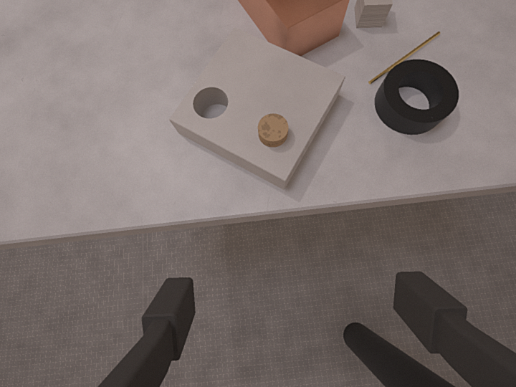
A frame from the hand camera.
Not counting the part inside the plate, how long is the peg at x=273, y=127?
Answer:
0.4 inches
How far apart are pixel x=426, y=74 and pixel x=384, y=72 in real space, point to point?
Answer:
1.2 inches
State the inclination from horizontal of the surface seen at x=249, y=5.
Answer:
90°
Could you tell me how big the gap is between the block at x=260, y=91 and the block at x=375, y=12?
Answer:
2.6 inches
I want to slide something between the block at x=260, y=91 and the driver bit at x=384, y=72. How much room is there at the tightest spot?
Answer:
1.1 inches
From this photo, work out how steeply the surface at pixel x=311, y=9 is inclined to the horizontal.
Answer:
0°
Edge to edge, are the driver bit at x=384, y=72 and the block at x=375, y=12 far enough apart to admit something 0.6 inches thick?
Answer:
yep
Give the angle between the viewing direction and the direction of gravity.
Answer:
14°
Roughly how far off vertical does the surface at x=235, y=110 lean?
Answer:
90°
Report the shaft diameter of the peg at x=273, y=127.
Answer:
0.8 inches
